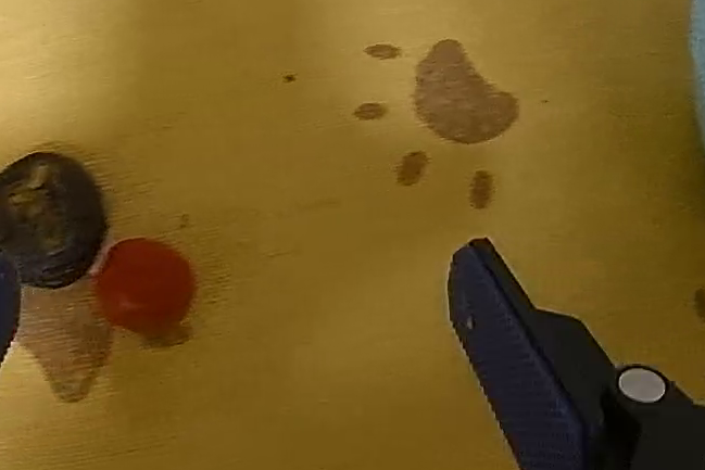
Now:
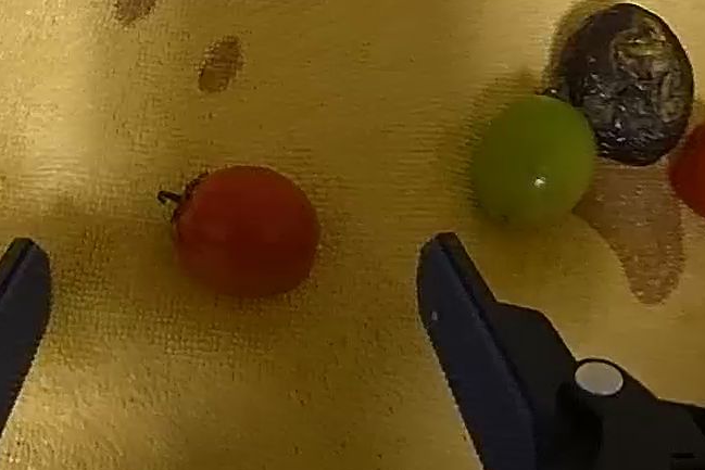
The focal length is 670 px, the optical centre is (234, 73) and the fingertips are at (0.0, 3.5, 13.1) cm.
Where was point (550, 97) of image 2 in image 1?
out of view
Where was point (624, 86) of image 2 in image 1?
[11, 229]
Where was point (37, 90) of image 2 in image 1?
out of view
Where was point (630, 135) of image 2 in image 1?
[29, 267]
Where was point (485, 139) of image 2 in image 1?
out of view
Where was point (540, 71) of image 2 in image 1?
out of view
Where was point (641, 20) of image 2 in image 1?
[35, 168]
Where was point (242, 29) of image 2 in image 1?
out of view
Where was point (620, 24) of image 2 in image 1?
[17, 175]
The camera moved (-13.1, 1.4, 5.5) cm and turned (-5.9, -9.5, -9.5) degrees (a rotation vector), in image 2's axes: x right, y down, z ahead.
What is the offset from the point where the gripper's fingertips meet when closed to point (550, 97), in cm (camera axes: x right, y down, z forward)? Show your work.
In image 1: out of view, so can't triangulate
Depth by eye ~ 13.8 cm
Right of the camera ~ 7.1 cm
Down from the camera ~ 0.5 cm
From the fingertips = (right, down, depth) - fingertips = (7.1, 0.5, 13.8) - (0.0, 3.5, 13.1) = (7.1, -3.0, 0.7) cm
Is that point where the fingertips would close? no
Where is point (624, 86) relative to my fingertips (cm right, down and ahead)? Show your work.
In image 1: (11, 229)
Lens distortion: too large to triangulate
Depth by eye ~ 13.9 cm
Right of the camera ~ 9.2 cm
Down from the camera ~ 0.3 cm
From the fingertips = (right, down, depth) - fingertips = (9.2, 0.3, 13.9) - (0.0, 3.5, 13.1) = (9.2, -3.2, 0.8) cm
Is that point where the fingertips would close? no
